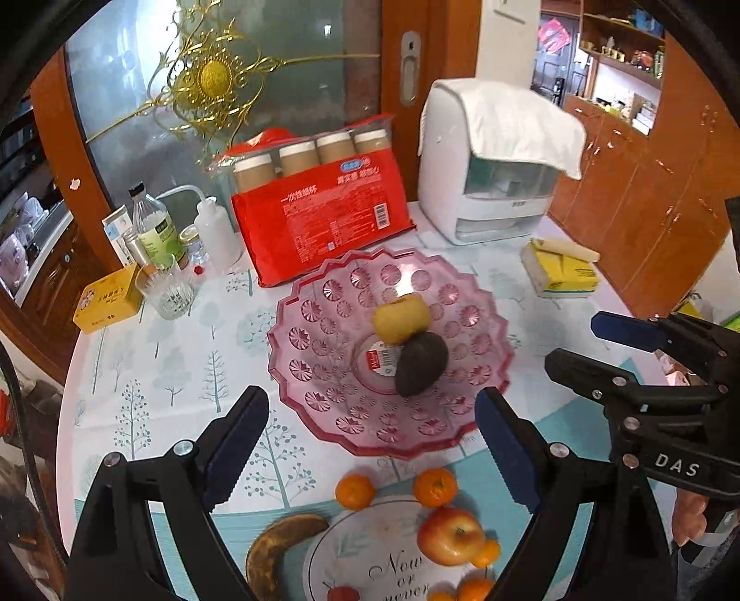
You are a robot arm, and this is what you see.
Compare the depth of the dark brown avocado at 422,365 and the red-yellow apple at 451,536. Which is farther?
dark brown avocado
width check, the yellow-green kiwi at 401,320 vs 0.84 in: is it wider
Yes
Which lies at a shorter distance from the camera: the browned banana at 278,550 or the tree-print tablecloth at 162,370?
browned banana
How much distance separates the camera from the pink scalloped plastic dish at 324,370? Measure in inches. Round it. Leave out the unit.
13
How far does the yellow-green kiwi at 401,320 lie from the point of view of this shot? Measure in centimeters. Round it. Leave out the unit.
33
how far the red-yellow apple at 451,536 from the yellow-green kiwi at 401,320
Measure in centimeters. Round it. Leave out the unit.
24
